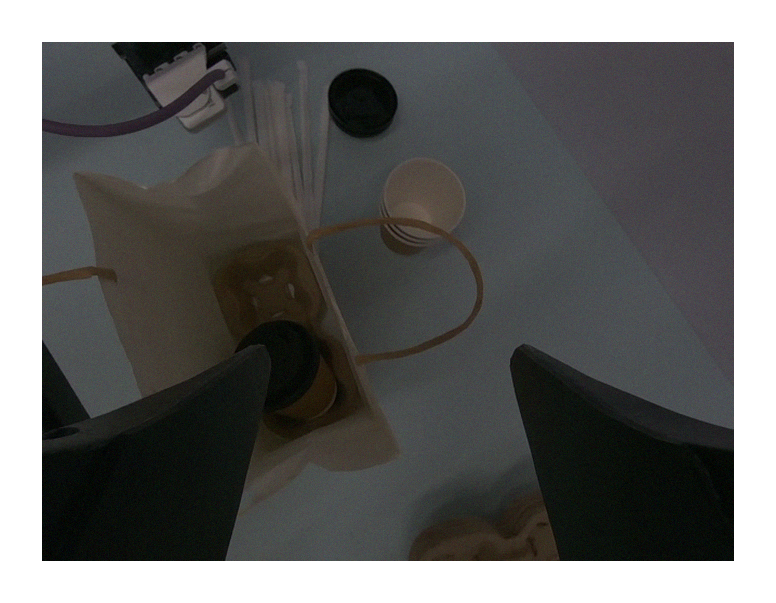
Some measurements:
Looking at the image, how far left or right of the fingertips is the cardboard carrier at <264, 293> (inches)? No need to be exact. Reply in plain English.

The sideways correction needed to align the end effector with the cardboard carrier at <264, 293> is 6 inches to the left.

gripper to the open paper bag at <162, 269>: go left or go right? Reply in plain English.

With respect to the fingers, the open paper bag at <162, 269> is located on the left.

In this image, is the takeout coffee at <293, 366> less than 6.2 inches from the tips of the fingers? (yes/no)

No

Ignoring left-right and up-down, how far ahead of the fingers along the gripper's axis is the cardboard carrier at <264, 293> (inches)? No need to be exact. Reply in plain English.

Only counting the approach direction, the cardboard carrier at <264, 293> is forward of the fingertip plane by 10 inches.

